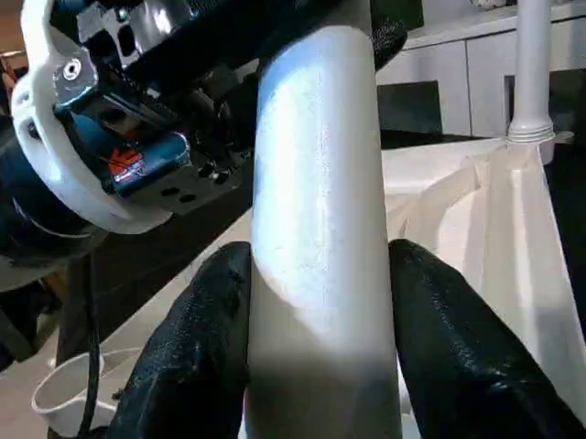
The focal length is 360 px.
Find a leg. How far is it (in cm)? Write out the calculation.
Pixel: (316, 202)
Edge pixels: (253, 219), (385, 219)
Apparent span = 385 - 253 = 132 px
Physical span ~ 3.6 cm
Depth = focal length * physical span / apparent span = 360 * 3.6 / 132 = 9.8 cm
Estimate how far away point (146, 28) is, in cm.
10.8
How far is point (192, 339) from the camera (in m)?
0.067
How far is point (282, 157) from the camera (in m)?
0.100
